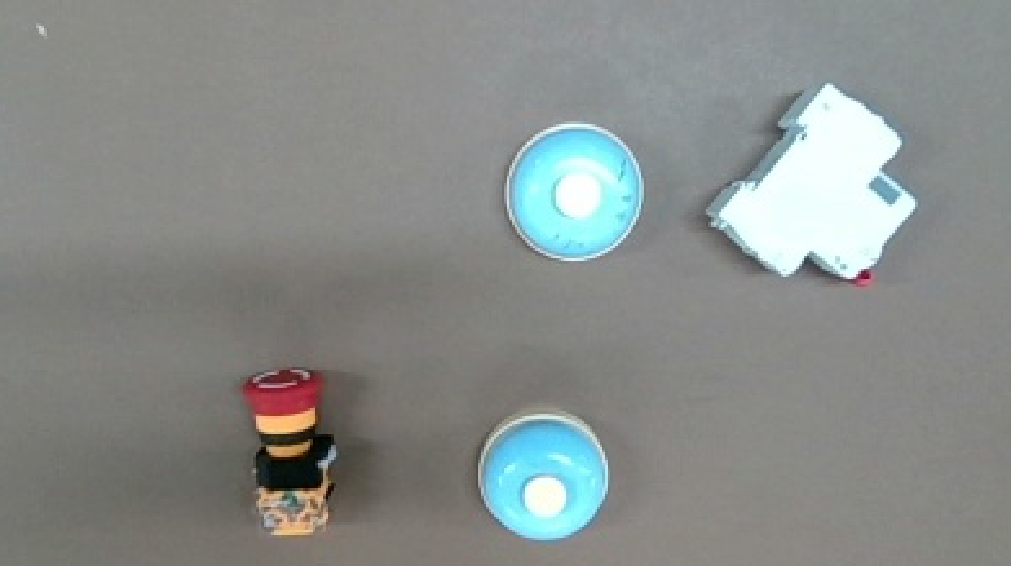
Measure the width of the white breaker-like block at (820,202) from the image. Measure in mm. 80 mm
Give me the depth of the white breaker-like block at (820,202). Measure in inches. 17 in
